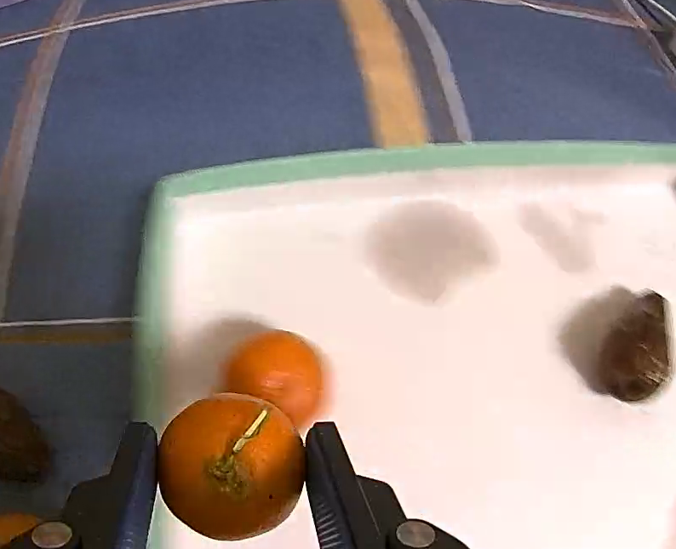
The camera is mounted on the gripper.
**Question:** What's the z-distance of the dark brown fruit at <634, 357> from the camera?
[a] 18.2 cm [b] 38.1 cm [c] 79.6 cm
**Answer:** [a]

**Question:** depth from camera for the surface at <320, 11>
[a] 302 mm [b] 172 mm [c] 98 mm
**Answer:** [a]

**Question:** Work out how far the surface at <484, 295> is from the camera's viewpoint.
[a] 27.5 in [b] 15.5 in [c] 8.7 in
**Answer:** [c]

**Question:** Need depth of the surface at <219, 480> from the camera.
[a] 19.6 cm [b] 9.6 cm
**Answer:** [b]

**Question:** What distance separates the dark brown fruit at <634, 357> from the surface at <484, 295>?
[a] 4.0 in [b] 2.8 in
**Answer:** [b]

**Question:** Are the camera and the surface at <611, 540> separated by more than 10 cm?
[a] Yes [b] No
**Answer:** [a]

